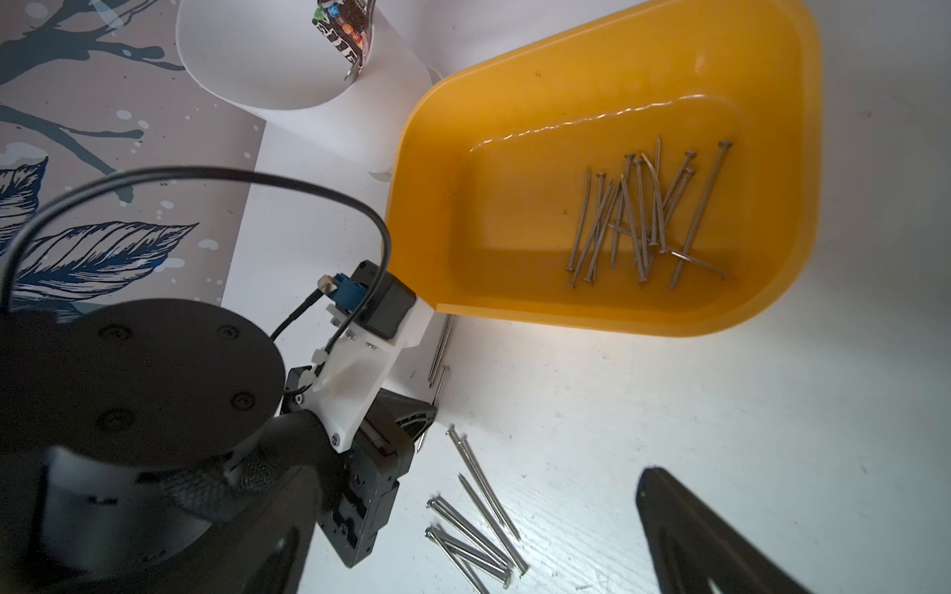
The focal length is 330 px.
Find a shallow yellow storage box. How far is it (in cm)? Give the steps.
Position in the image: (698, 73)
Edges: (396, 167), (819, 167)
Size in pixels = 819 - 396 = 423 px
Actual size ≈ 24.4 cm
Distance from the camera = focal length · actual size / size in pixels = 330 · 24.4 / 423 = 19.0 cm
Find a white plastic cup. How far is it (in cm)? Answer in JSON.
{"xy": [255, 52], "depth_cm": 26.9}
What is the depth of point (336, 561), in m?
0.314
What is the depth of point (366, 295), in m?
0.166
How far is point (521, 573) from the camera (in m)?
0.224
